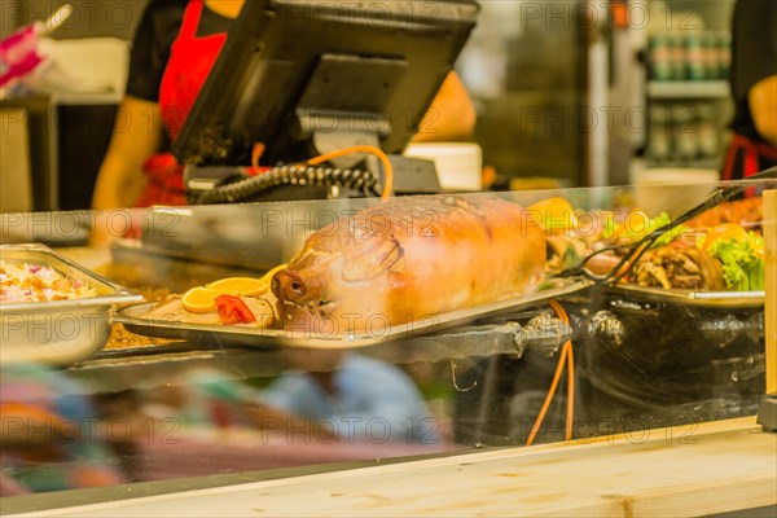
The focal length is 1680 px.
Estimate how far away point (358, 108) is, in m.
2.45
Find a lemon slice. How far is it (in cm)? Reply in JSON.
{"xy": [240, 285], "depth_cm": 181.4}
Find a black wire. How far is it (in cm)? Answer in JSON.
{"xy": [290, 179], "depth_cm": 228.5}
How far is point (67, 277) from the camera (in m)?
1.74
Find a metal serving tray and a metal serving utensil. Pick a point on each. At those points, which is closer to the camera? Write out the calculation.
Metal serving tray: at (326, 341), depth ≈ 172.9 cm
Metal serving utensil: at (659, 232), depth ≈ 194.5 cm
Comparison: 172.9 < 194.5
Answer: metal serving tray
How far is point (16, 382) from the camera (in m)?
1.63
